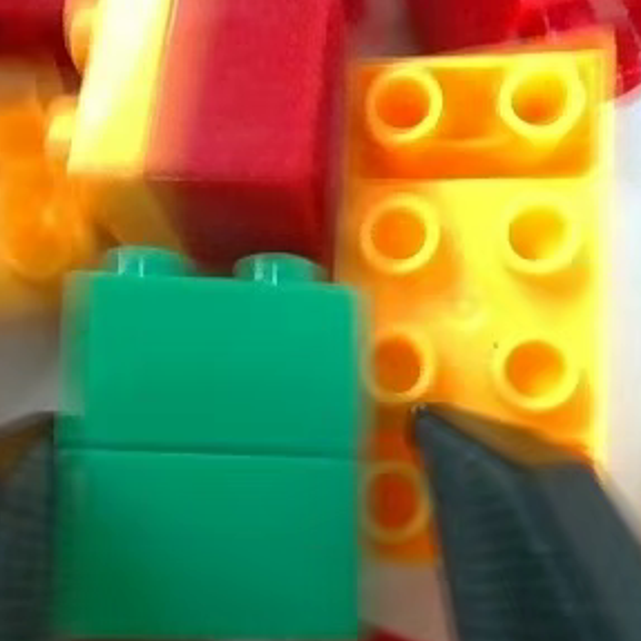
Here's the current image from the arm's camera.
The estimated length of the green block seen at column 182, row 546 is 3 centimetres.
A grasp on the green block seen at column 182, row 546 requires a jaw opening of about 2 centimetres.
